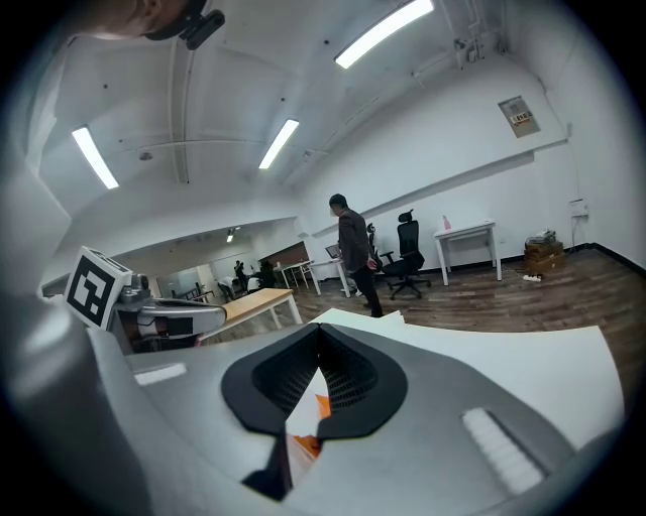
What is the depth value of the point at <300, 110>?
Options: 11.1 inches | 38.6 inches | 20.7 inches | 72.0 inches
72.0 inches

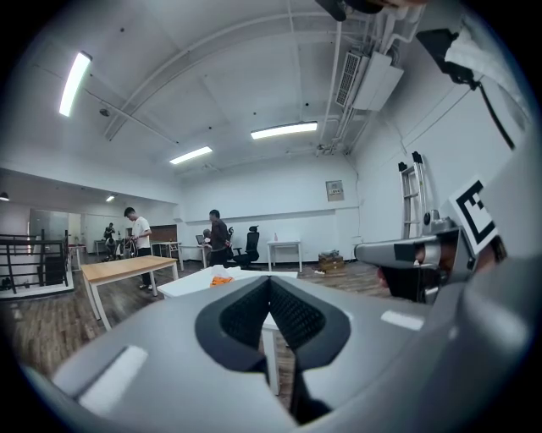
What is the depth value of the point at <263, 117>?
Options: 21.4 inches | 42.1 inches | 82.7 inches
82.7 inches

